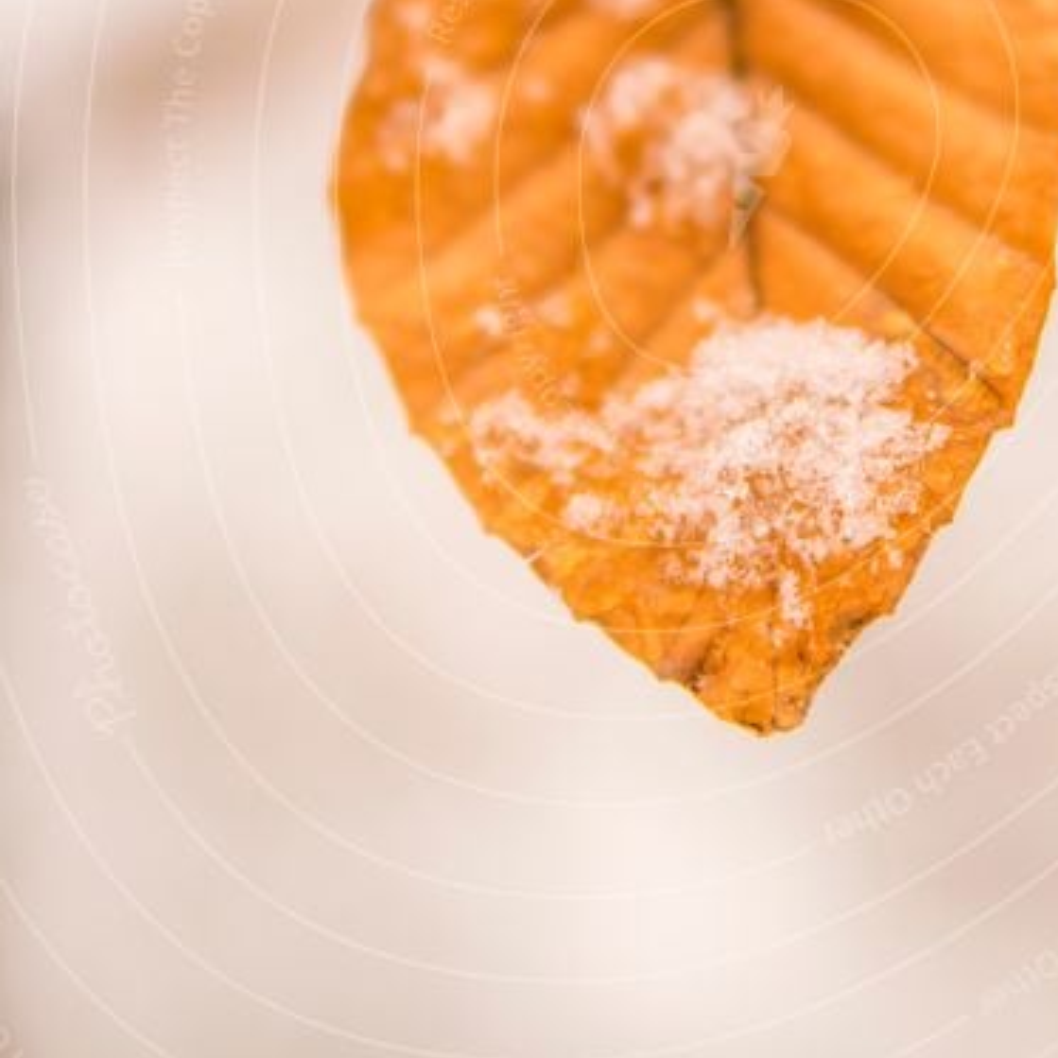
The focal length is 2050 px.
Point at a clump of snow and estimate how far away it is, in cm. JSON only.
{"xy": [741, 455], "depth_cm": 14.1}
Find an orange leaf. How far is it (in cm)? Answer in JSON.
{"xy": [713, 222], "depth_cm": 13.8}
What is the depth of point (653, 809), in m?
0.150
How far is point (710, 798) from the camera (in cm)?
15.0
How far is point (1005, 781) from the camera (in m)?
0.151
